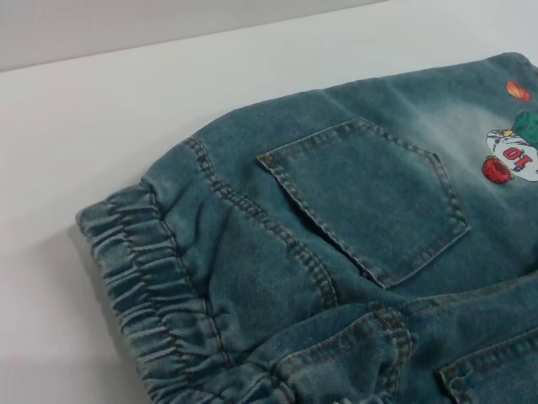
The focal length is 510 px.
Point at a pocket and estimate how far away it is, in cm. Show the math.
Pixel: (378, 194)
Endpoints: (325, 129), (432, 258)
Span in pixels = √((432 - 325)² + (258 - 129)²) = 168 px
Physical span ≈ 13.3 cm
Depth = focal length · physical span / span in pixels = 510 · 13.3 / 168 = 40.4 cm
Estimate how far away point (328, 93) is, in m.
0.454
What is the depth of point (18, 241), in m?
0.304
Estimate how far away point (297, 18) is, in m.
0.524
